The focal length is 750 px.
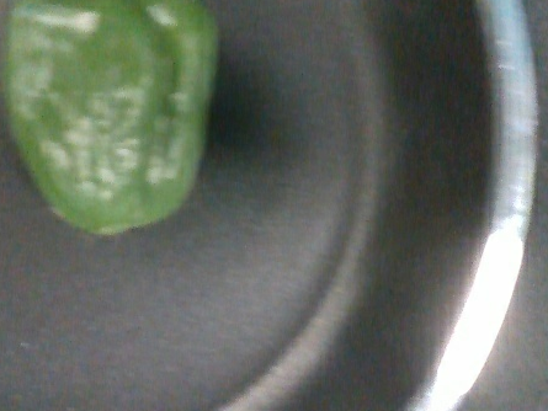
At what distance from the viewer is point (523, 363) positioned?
0.205 m

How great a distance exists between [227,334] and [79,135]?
0.230 feet

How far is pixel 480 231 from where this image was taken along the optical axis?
6.70 inches

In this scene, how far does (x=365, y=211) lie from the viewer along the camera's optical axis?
0.651 ft

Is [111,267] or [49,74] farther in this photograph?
[111,267]

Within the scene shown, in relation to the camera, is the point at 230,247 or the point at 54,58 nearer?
the point at 54,58

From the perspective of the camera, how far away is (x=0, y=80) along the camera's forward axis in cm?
19.9

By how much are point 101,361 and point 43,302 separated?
2.2 centimetres

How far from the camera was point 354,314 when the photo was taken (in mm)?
193

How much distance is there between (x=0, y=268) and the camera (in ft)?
0.652

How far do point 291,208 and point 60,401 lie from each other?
81mm

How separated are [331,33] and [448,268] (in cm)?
7.0

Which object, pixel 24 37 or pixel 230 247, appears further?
pixel 230 247

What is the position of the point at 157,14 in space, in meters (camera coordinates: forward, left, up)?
(0.162, 0.025, 0.042)

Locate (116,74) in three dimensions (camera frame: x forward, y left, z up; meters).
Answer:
(0.156, 0.033, 0.028)

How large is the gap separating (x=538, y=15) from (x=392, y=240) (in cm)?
7.4

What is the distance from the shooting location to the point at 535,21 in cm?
20.6

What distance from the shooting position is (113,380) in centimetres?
19.9

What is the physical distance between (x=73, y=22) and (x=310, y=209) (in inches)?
3.11

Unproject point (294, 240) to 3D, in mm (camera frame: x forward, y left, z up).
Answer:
(201, -6, -9)

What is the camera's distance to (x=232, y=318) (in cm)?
20.0
